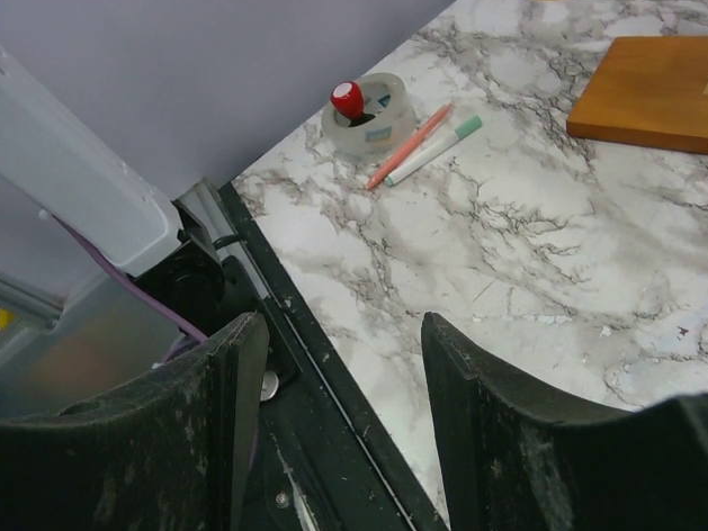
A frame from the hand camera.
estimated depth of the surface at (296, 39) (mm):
609
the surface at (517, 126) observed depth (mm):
458
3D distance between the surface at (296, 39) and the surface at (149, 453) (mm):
642
